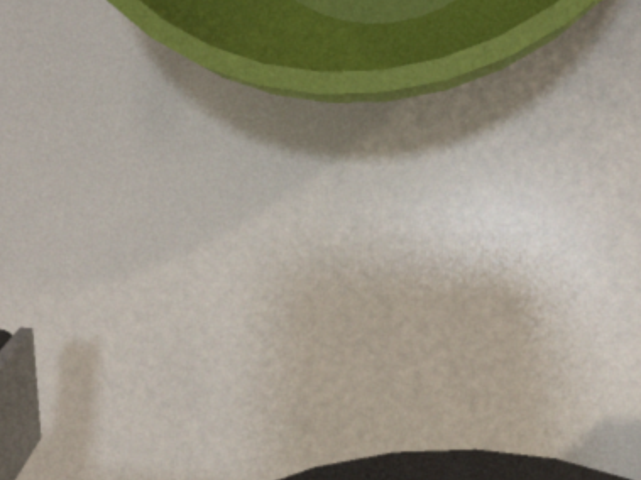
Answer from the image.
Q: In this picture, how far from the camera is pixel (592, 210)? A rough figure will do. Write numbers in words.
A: thirteen centimetres
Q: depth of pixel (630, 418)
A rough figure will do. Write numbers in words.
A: thirteen centimetres
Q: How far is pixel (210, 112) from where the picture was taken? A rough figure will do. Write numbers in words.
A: fifteen centimetres
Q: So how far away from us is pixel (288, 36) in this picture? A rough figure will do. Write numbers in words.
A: fourteen centimetres
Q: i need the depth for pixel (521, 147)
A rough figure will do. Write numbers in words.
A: fourteen centimetres
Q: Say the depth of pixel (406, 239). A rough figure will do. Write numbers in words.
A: fourteen centimetres
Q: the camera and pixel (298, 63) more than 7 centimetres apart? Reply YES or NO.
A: YES
